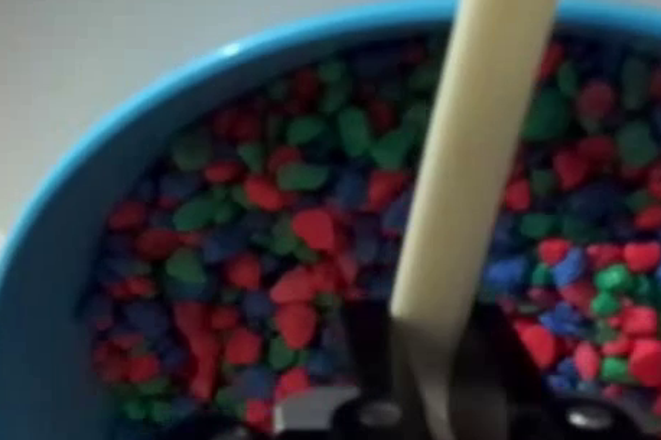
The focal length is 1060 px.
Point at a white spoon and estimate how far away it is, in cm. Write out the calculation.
Location: (476, 144)
Endpoints: (420, 158), (508, 180)
Size in pixels = sqrt((508 - 420)^2 + (180 - 158)^2) = 91 px
True size: about 1.2 cm
Distance = focal length * true size / size in pixels = 1060 * 1.2 / 91 = 14.0 cm
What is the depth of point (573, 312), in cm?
18.2
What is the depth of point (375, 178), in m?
0.178
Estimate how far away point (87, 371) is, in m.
0.213
